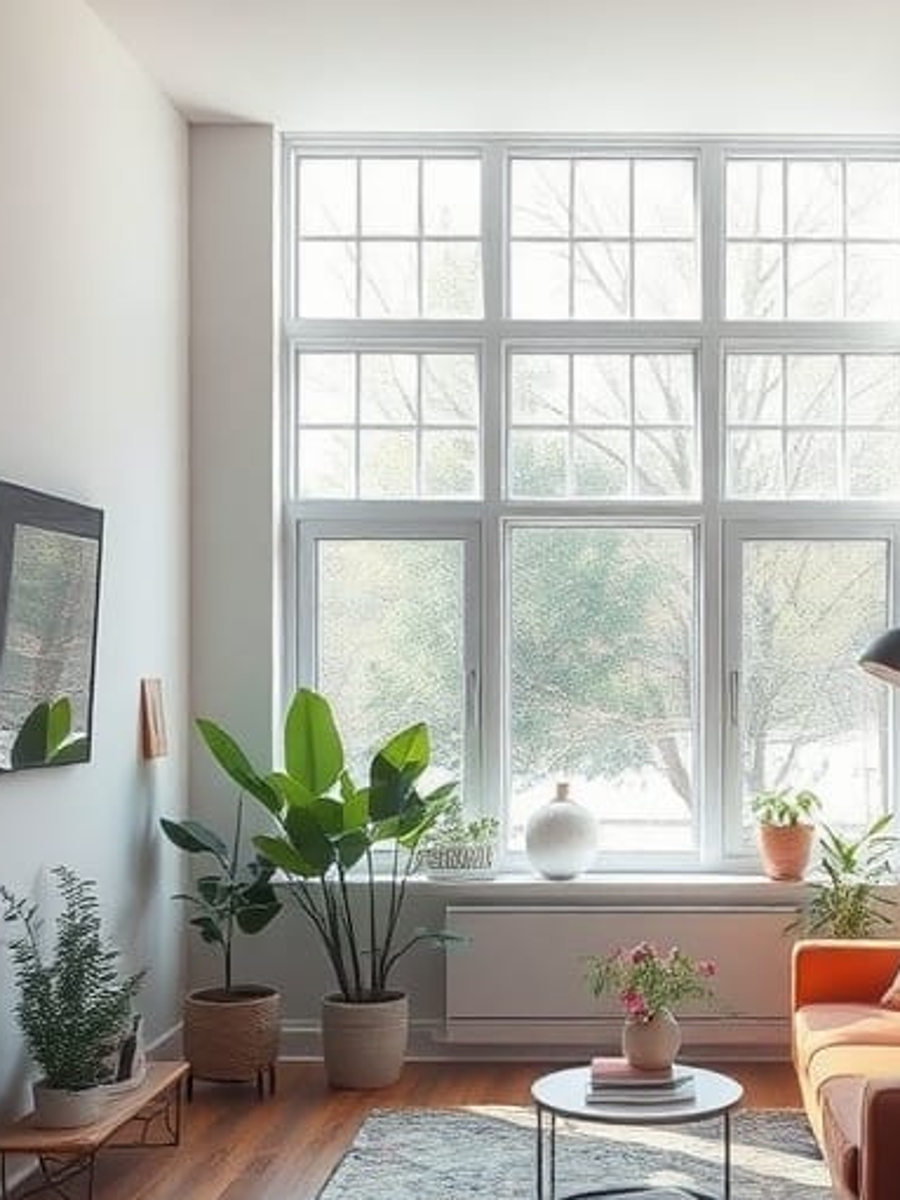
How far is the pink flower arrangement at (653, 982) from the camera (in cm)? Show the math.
Opposite edges: (590, 979), (714, 979)
Actual size ≈ 30.9 cm
Size in the image = 714 - 590 = 124 px
Focal length ≈ 1880 px
Depth = focal length × actual size / size in the image = 1880 × 30.9 / 124 = 468.5 cm
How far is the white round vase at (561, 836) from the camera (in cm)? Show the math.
Opposite edges: (561, 778), (561, 881)
Actual size ≈ 37.2 cm
Size in the image = 881 - 778 = 103 px
Depth = focal length × actual size / size in the image = 1880 × 37.2 / 103 = 679.0 cm
